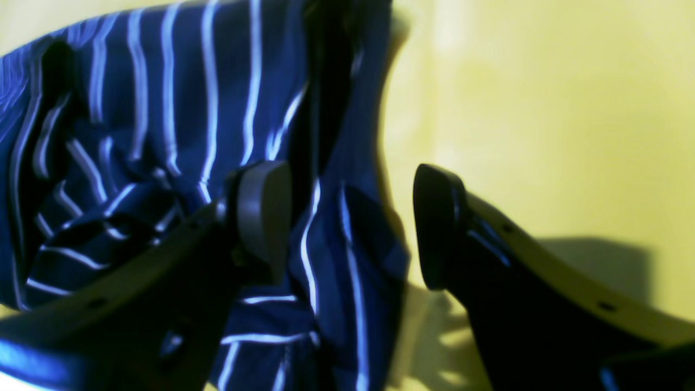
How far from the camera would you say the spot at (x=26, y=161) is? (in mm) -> 194 millimetres
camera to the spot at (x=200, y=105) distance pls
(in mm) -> 184 millimetres
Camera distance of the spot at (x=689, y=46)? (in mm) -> 132 millimetres
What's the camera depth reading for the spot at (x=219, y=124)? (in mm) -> 184 millimetres
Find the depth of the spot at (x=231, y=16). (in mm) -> 170 millimetres
